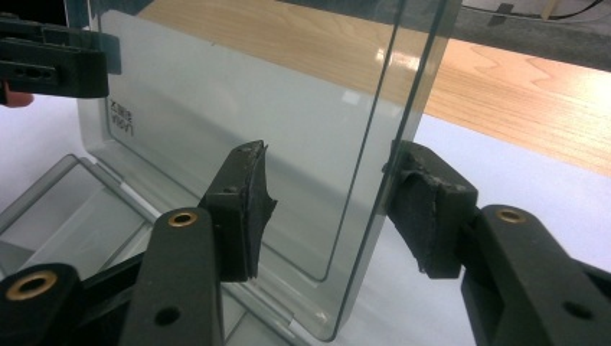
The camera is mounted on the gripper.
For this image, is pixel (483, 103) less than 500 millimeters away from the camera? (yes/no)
yes
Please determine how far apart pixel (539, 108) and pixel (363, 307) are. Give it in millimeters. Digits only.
179
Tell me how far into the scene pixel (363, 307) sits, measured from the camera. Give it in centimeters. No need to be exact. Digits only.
15
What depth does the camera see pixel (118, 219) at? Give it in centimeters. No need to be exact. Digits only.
19
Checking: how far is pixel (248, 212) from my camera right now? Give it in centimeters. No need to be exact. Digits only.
8
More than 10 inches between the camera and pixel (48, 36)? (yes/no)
no
